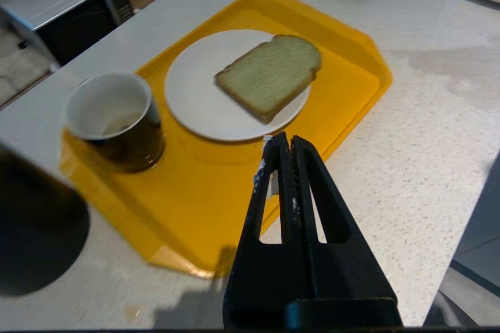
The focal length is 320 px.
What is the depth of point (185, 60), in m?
0.483
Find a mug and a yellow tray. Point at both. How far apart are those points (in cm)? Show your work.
Mug: pixel (112, 115), depth ≈ 39.8 cm
Yellow tray: pixel (173, 205), depth ≈ 38.9 cm
Difference across the image ≈ 13.6 cm
Depth difference = 39.8 − 38.9 = 0.9 cm
Straight-line distance = √(difference across the image² + depth difference²) = √(13.6² + 0.9²) = 13.6 cm
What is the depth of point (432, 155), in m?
0.416
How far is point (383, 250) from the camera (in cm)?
35.6
